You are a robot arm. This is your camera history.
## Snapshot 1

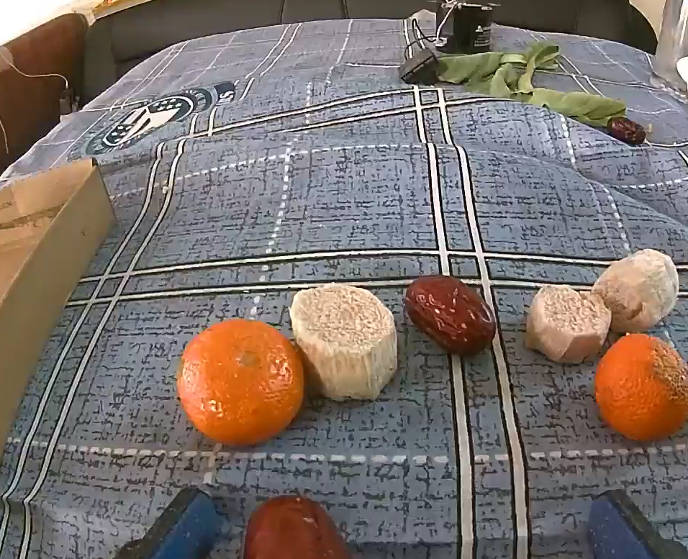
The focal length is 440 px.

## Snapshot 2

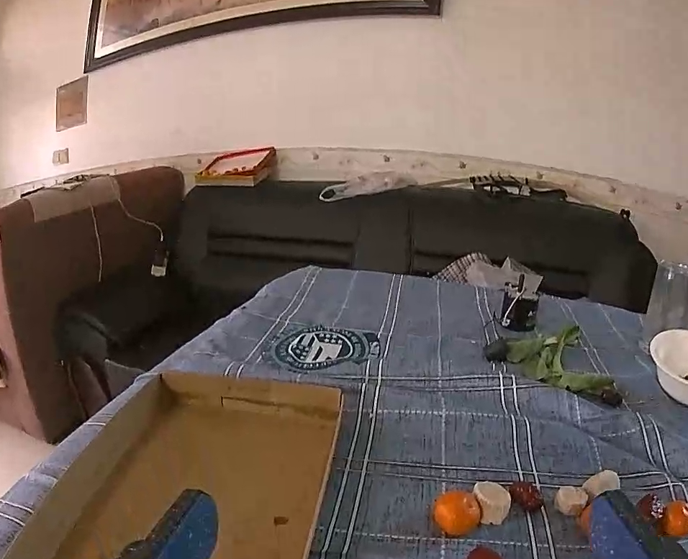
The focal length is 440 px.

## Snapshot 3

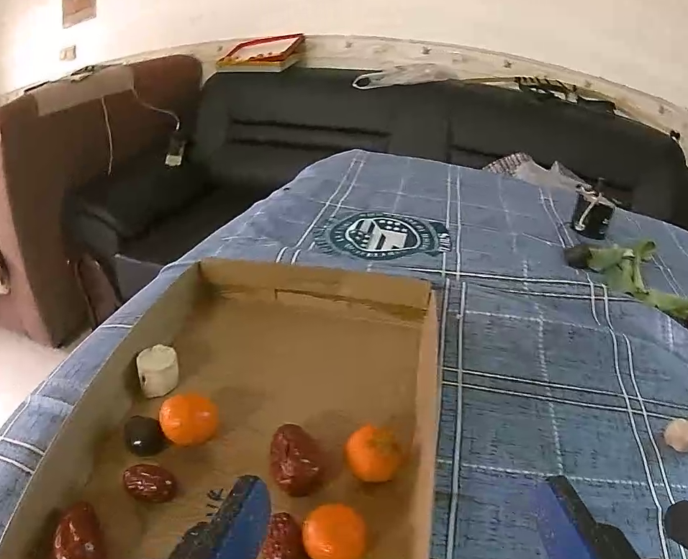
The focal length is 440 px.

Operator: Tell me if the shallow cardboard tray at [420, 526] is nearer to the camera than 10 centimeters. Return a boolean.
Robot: False
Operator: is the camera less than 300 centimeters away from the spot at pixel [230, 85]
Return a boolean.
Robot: True
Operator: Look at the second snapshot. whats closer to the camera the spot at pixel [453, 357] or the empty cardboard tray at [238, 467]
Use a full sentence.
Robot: Depth-wise, of the spot at pixel [453, 357] and the empty cardboard tray at [238, 467], the nearer is the empty cardboard tray at [238, 467].
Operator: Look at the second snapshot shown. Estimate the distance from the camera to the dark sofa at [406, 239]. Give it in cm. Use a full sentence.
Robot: Relative to the camera, the dark sofa at [406, 239] sits at a depth of 149.0 centimeters.
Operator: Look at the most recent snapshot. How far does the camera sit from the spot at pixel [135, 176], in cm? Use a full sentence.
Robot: The scene depth at the spot at pixel [135, 176] is 140.9 centimeters.
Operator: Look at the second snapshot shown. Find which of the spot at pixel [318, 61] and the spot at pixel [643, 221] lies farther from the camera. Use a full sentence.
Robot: Comparing how far the spot at pixel [318, 61] and the spot at pixel [643, 221] are from the camera, the farther is the spot at pixel [318, 61].
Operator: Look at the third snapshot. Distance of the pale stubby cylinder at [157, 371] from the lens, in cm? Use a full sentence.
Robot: The range from the camera to the pale stubby cylinder at [157, 371] is 27.2 centimeters.
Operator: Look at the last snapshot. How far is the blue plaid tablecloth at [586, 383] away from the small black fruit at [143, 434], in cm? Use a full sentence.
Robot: The straight-line distance between the blue plaid tablecloth at [586, 383] and the small black fruit at [143, 434] is 32.0 centimeters.
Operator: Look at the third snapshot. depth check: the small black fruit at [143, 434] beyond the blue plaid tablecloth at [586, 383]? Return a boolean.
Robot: False
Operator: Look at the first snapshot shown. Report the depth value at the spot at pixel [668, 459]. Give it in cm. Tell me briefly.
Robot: The spot at pixel [668, 459] sits 9.8 centimeters from the camera.
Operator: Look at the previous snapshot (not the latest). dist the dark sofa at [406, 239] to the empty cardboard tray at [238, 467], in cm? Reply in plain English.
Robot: Straight-line distance, the dark sofa at [406, 239] to the empty cardboard tray at [238, 467]: 121.5 centimeters.
